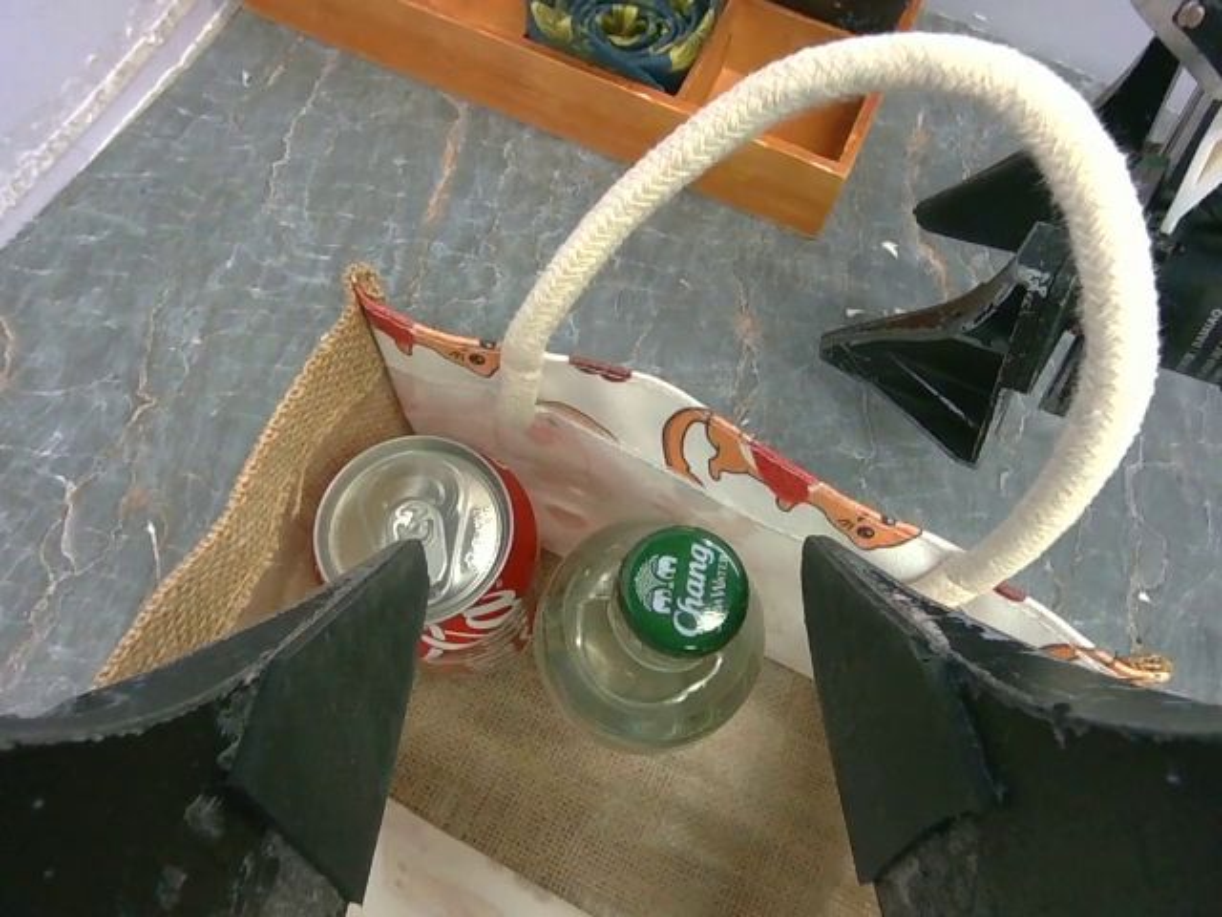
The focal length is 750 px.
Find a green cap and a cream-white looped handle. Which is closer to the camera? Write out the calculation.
Green cap: pixel (684, 593), depth ≈ 14.6 cm
Cream-white looped handle: pixel (1054, 123), depth ≈ 10.5 cm
Comparison: 10.5 < 14.6
Closer to the camera: cream-white looped handle
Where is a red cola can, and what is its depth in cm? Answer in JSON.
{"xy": [426, 488], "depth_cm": 20.7}
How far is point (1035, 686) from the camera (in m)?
0.077
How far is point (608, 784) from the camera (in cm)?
28.6
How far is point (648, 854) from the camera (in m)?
0.278
